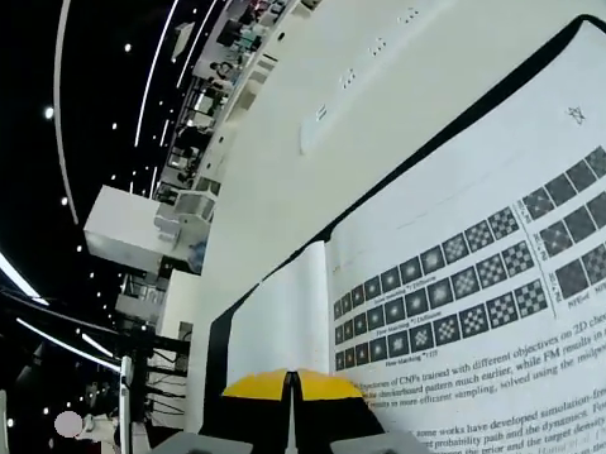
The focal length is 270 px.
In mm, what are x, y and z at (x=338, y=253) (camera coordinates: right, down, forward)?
(18, 13, 131)

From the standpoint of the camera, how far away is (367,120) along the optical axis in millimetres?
172

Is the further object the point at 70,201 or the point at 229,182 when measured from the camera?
the point at 70,201

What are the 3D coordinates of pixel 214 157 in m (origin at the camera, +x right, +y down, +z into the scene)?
(-0.853, -0.699, 2.461)

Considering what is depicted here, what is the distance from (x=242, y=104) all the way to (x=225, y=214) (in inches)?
92.86

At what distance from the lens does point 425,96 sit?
0.411 ft

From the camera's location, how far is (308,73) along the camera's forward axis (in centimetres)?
34.7

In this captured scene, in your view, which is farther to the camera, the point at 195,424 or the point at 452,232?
the point at 195,424

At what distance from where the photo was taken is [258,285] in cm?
24.8

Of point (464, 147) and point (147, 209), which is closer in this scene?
point (464, 147)

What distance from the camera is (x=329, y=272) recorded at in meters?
0.133

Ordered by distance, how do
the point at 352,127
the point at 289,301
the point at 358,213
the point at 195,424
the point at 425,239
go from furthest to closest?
the point at 195,424, the point at 352,127, the point at 289,301, the point at 358,213, the point at 425,239

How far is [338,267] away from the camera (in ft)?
0.418

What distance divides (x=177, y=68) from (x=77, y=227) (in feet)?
12.446

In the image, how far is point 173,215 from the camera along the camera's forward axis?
3.383 meters

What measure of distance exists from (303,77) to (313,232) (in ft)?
0.964

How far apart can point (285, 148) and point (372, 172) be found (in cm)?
18.9

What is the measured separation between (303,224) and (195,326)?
0.416m

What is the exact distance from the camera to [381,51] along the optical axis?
0.599 ft

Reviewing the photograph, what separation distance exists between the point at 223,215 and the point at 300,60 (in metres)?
0.354

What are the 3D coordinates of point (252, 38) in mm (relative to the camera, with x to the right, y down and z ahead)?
(-904, -3766, 4247)

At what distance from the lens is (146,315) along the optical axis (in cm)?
438.8

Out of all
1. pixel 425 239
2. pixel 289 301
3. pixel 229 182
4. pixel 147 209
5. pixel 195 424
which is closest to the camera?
pixel 425 239
